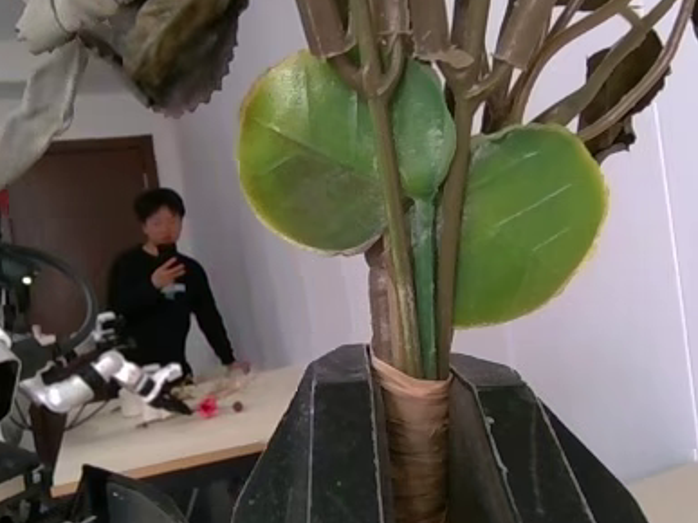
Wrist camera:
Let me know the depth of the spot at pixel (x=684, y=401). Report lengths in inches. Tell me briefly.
From the viewpoint of this photo, the spot at pixel (x=684, y=401) is 34.6 inches away.

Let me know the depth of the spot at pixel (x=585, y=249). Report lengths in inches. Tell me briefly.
From the viewpoint of this photo, the spot at pixel (x=585, y=249) is 3.7 inches away.

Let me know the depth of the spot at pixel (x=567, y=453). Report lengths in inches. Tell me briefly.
From the viewpoint of this photo, the spot at pixel (x=567, y=453) is 2.7 inches away.

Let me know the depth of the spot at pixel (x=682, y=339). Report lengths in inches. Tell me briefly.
From the viewpoint of this photo, the spot at pixel (x=682, y=339) is 34.4 inches away.

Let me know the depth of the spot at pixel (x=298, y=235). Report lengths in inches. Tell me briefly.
From the viewpoint of this photo, the spot at pixel (x=298, y=235) is 3.7 inches away.

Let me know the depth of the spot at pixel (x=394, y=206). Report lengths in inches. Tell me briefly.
From the viewpoint of this photo, the spot at pixel (x=394, y=206) is 3.4 inches away.

